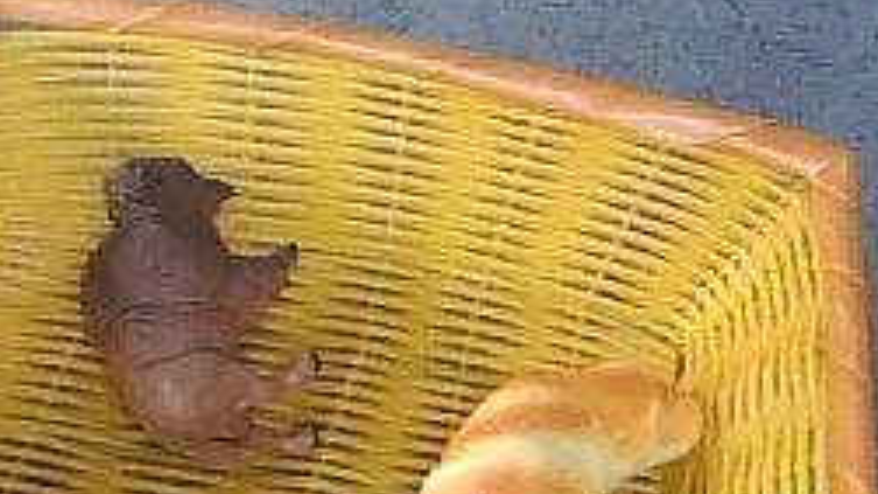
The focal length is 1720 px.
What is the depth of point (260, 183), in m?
0.517
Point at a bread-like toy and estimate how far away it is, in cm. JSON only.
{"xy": [526, 478], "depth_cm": 44.0}
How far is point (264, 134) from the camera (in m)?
0.512
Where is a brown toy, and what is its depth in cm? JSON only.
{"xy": [169, 296], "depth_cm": 47.4}
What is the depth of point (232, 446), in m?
0.475
